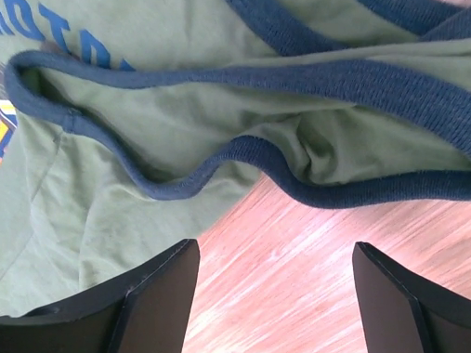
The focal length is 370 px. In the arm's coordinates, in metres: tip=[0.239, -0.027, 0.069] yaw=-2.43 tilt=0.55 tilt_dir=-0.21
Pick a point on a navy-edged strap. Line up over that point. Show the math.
Navy-edged strap: at (261, 11)
Going straight down, the gripper lands at: (299, 209)
Gap right in the image ≈ -0.026 m
Gap up in the image ≈ 0.088 m
Image right, in the arm's axes = (cos(yaw), sin(yaw)) = (cos(-2.43), sin(-2.43)) = (-0.757, -0.653)
Image up, in the arm's axes = (-sin(yaw), cos(yaw)) = (0.653, -0.757)
Move = gap right × image right + gap up × image up = -0.026 × (-0.757, -0.653) + 0.088 × (0.653, -0.757) = (0.077, -0.050) m
New position = tip + move = (0.239, -0.027) + (0.077, -0.050) = (0.316, -0.077) m
Length of the move = √(0.077² + (-0.050)²) = 0.092 m
Lined up before moving (within 0.02 m)? 0.092 ≥ 0.02, so no
